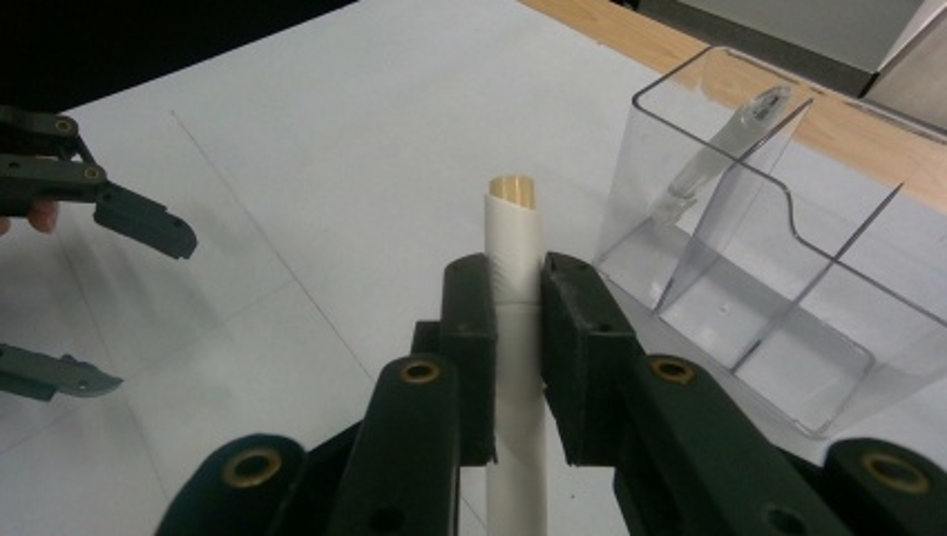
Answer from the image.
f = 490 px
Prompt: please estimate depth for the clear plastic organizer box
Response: approximately 153 mm

